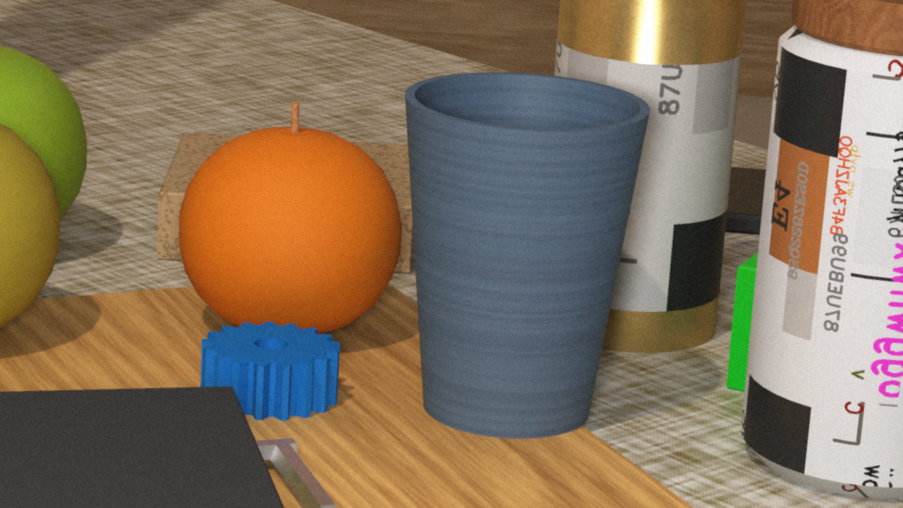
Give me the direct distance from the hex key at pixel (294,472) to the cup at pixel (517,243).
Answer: 97 millimetres
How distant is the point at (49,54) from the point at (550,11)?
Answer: 2809 millimetres
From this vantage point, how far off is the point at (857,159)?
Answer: 743 millimetres
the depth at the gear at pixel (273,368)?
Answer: 800 millimetres
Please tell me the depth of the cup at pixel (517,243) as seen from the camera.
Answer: 772 millimetres
